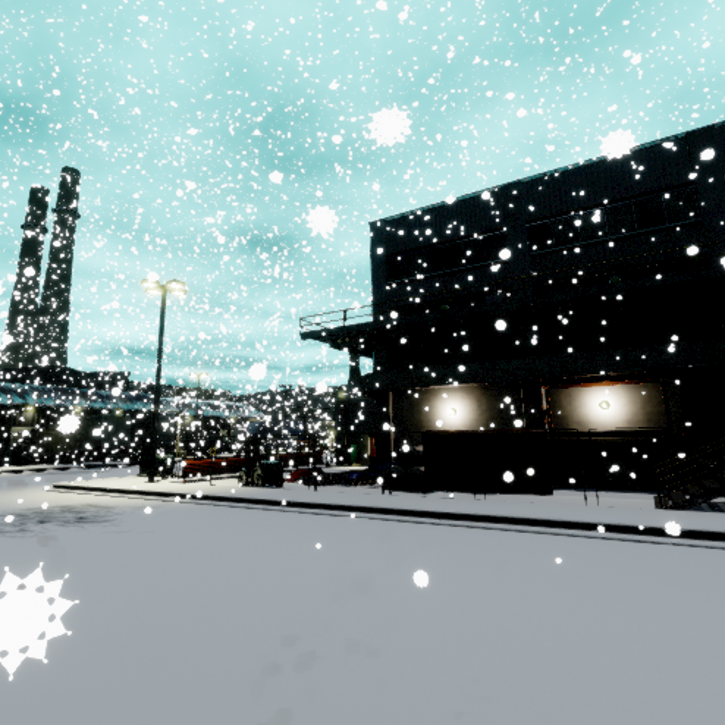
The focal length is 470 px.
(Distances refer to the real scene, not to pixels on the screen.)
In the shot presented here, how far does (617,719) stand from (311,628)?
320cm

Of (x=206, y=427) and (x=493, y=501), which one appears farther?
(x=206, y=427)

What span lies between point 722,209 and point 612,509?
15.0 metres

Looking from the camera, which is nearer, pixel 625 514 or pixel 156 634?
pixel 156 634

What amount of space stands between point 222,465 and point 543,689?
24754 mm

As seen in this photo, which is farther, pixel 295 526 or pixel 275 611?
pixel 295 526

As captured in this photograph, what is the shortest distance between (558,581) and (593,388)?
16087 millimetres

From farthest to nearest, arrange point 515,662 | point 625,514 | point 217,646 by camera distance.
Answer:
point 625,514, point 217,646, point 515,662

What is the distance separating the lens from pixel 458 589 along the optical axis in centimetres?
727

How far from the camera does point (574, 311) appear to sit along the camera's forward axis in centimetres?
2227

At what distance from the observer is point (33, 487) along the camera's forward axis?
23507 mm

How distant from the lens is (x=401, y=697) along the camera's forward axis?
4.29 meters

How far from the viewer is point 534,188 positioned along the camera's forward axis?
24.0 m

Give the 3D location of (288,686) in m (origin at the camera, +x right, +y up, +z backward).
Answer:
(-0.69, -2.96, -4.50)

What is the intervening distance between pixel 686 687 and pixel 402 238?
82.8 feet

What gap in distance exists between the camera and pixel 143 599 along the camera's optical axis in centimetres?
683

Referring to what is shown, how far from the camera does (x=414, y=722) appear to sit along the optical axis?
155 inches

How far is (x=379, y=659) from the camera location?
5.01 metres

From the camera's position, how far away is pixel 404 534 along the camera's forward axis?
11.3m

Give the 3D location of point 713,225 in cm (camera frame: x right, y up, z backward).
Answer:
(1467, 582, -2001)

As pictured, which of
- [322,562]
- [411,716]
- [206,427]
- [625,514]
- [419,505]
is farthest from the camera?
[206,427]

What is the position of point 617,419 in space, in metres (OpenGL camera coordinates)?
(11.04, -2.37, -21.20)

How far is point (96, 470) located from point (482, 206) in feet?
114
